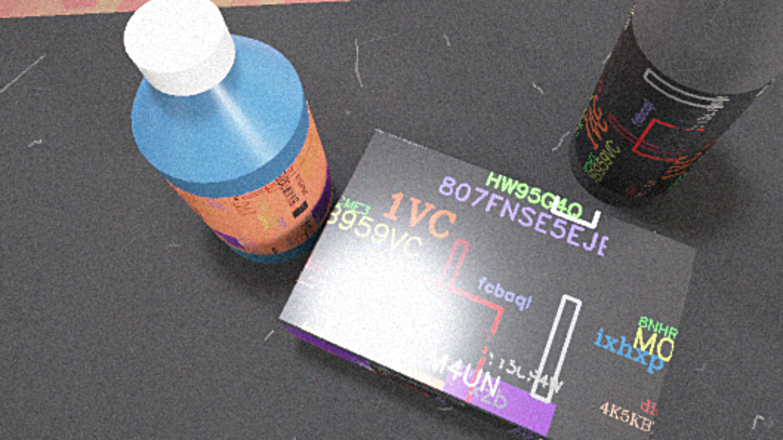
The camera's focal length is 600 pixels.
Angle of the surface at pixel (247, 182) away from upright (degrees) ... 0
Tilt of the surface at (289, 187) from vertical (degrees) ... 0
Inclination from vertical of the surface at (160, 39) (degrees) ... 90
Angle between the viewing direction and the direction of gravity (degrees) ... 21
